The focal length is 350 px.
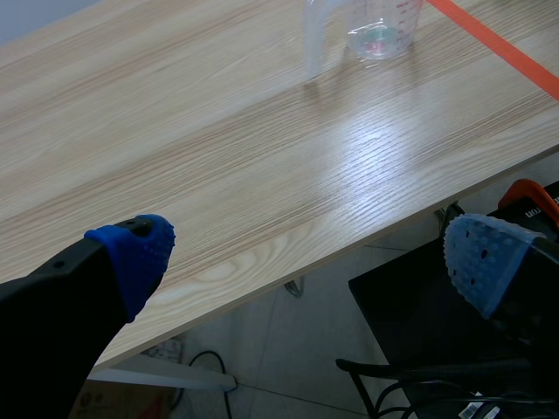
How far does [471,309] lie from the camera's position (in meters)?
0.46

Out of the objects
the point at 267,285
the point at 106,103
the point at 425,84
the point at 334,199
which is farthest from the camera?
the point at 106,103

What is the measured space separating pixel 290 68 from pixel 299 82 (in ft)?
0.09

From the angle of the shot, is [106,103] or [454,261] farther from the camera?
[106,103]

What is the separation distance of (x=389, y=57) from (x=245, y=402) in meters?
0.89

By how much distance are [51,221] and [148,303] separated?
16.8 centimetres

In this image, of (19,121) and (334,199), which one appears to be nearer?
(334,199)

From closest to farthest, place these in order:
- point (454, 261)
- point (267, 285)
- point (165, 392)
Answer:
point (454, 261) < point (267, 285) < point (165, 392)

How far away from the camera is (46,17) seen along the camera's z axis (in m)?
0.70

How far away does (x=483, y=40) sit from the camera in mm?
362

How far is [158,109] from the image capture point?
0.42 metres

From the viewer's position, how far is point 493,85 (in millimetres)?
334

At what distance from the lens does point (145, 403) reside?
81.5cm

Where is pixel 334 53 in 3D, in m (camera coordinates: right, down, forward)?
(0.063, -0.191, 0.401)

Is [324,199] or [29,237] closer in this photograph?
[324,199]

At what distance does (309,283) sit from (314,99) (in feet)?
2.40

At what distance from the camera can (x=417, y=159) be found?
0.32 meters

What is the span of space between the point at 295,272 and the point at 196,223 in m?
0.11

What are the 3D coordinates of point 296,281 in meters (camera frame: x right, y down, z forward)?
(0.045, 0.197, 1.037)

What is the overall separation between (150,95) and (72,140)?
0.11m

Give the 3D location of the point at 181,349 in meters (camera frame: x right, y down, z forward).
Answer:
(-0.300, 0.399, 1.020)

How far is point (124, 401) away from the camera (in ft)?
2.42

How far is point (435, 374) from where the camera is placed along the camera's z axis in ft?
1.33
